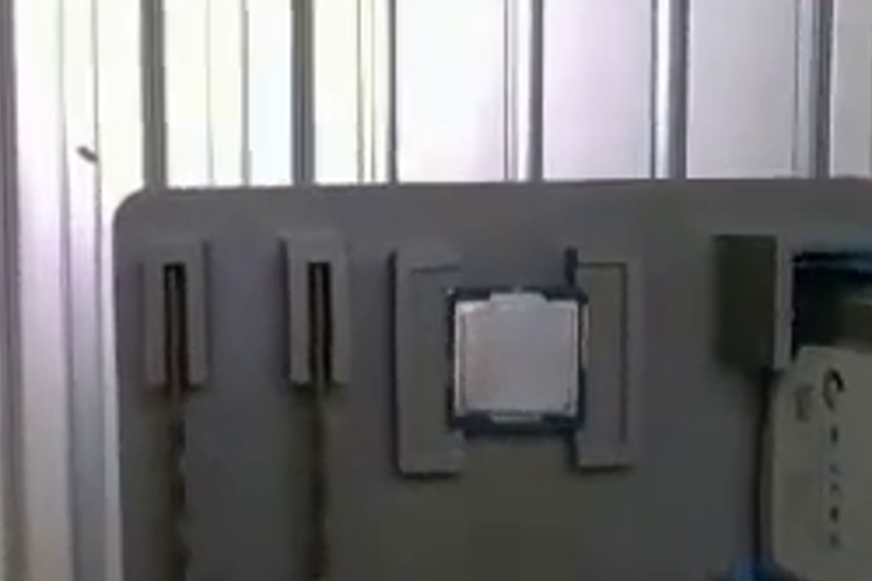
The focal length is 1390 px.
Fingers open to 63 mm. Is the chip at x=520, y=358 too wide for them? (yes/no)
no

What horizontal direction, left or right, takes the chip at x=520, y=358 to the thin dark strip at x=313, y=537 in this picture?
left

If the robot picked up the thin dark strip at x=313, y=537, which way would it have to carry it in the image to reach the chip at x=520, y=358, down or up?
up

